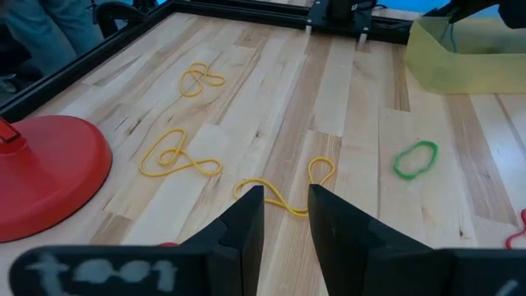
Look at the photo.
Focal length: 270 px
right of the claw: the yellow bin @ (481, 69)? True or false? true
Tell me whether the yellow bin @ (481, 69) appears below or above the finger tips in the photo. above
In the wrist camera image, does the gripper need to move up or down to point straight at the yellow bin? up
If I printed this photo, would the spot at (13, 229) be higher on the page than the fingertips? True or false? false
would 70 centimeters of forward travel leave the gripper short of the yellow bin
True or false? false
